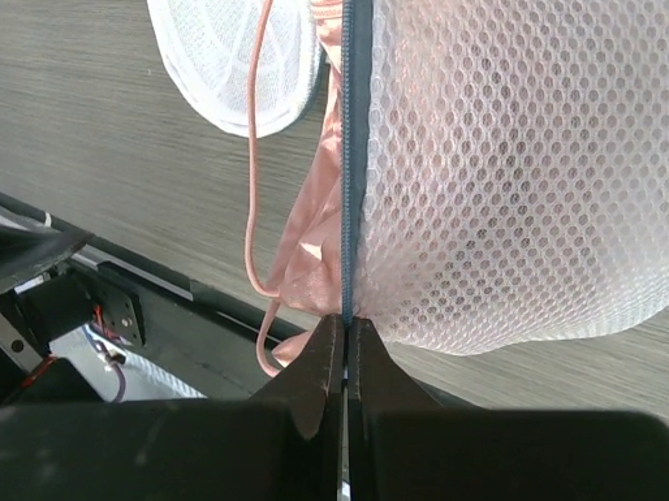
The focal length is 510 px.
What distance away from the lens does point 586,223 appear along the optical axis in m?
0.131

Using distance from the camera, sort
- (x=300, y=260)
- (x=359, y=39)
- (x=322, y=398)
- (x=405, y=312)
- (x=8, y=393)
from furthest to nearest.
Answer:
(x=8, y=393), (x=300, y=260), (x=405, y=312), (x=359, y=39), (x=322, y=398)

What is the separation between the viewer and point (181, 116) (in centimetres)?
37.6

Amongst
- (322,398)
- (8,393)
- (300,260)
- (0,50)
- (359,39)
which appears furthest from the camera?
(0,50)

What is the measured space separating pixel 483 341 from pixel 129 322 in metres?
0.482

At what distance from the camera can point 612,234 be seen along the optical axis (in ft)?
0.436

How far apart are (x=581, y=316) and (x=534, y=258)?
31 millimetres

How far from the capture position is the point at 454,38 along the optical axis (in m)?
0.120

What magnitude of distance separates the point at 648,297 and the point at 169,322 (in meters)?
0.449

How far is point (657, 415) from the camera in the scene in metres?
0.245

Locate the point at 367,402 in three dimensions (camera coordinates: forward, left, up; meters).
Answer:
(0.079, -0.005, -0.024)

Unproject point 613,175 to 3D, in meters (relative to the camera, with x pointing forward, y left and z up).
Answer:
(0.128, -0.072, 0.020)

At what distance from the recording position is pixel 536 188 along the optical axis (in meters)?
0.127

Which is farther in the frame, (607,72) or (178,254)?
(178,254)

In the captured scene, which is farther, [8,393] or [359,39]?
[8,393]

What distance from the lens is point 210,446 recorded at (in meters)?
0.033

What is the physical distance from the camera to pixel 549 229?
0.131 metres

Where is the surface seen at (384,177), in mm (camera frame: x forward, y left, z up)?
(122, -12, 17)

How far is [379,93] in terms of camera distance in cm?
11.8

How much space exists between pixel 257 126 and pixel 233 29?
0.188ft

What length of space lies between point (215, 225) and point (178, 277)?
0.100 metres

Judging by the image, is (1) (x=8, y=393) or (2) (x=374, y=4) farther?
(1) (x=8, y=393)

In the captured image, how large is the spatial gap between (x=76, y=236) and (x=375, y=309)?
0.127 meters
